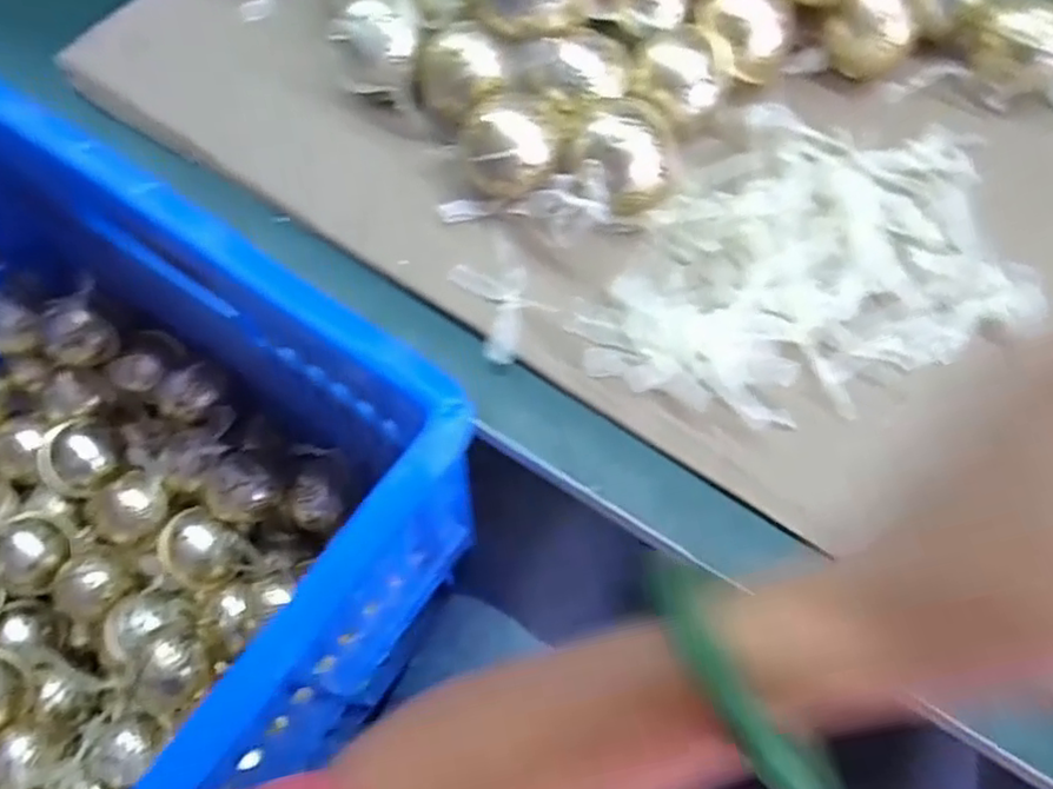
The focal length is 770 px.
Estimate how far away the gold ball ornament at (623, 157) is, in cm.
40.2
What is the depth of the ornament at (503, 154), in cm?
40.7
